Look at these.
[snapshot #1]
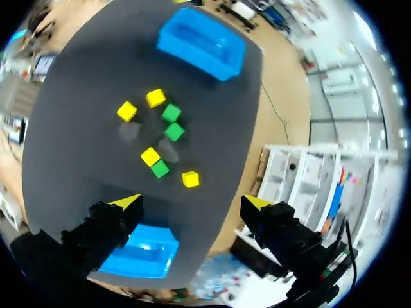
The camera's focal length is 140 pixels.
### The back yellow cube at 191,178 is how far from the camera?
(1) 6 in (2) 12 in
(2)

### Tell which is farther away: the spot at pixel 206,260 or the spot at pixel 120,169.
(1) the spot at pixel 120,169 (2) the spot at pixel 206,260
(2)

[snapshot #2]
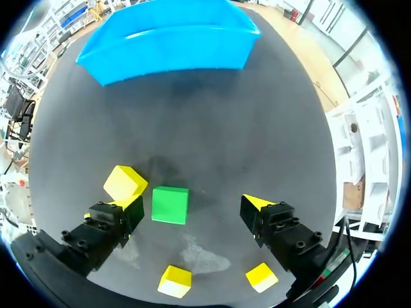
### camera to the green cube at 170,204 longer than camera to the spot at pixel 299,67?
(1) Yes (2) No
(2)

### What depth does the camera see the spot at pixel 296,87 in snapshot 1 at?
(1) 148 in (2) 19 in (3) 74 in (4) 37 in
(3)

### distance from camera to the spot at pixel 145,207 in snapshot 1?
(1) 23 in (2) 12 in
(2)

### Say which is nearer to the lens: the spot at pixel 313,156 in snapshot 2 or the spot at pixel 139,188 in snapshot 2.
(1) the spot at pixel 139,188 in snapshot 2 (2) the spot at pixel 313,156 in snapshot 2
(1)

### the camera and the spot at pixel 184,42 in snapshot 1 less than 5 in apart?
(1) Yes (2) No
(2)

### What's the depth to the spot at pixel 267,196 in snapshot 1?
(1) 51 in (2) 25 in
(1)

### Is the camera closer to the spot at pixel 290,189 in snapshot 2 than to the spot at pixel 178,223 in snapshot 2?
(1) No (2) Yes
(1)

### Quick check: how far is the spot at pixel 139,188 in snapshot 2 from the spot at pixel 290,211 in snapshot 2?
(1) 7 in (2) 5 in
(2)

